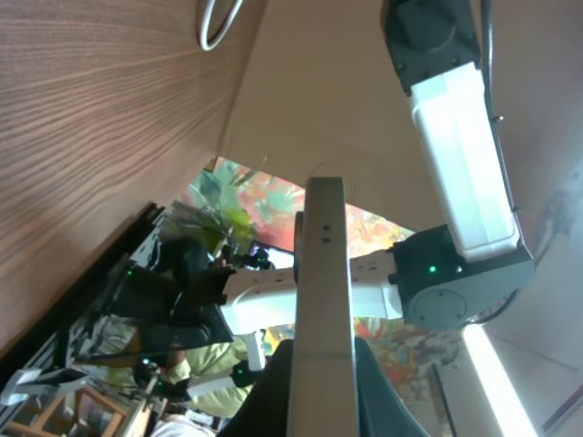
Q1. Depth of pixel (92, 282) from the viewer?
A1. ~43.6 centimetres.

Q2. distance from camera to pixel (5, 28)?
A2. ~20.4 centimetres.

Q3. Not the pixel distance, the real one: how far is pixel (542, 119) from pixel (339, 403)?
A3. ~96.0 centimetres.

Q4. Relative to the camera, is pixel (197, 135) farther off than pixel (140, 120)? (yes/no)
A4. Yes.

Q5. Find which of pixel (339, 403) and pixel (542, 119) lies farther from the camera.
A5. Pixel (542, 119).

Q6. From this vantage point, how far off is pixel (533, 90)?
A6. ~79.2 centimetres.

